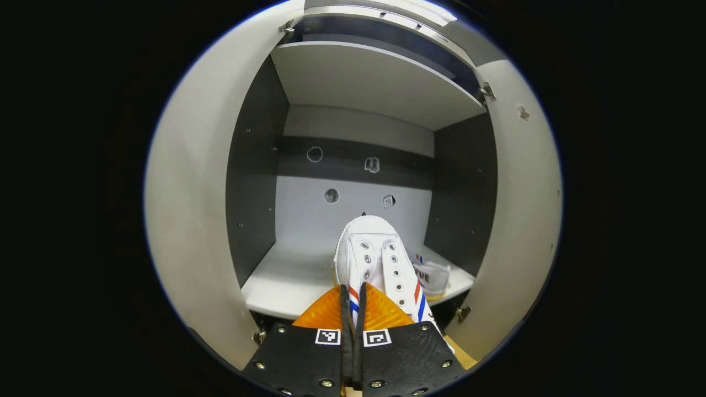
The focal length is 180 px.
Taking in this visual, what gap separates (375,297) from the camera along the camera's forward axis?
0.342ft

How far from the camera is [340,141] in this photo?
0.988 ft

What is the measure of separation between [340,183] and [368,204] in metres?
0.07

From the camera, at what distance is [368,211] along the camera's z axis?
337 millimetres

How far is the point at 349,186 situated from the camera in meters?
0.32

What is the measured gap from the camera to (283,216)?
29.9 centimetres

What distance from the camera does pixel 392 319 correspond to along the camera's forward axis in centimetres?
8.0

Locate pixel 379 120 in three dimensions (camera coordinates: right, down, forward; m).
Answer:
(0.054, -0.181, 0.313)

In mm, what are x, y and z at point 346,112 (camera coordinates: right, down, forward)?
(-10, -189, 295)

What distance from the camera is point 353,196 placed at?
12.77 inches

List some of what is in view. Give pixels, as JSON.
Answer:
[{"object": "yellow sole", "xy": [460, 352]}, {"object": "shelf", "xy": [286, 276]}]

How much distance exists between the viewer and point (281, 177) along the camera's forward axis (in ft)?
0.94

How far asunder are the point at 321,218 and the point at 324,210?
0.061 feet

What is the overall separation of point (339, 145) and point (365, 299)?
27.8 cm

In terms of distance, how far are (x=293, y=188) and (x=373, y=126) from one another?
0.662 feet
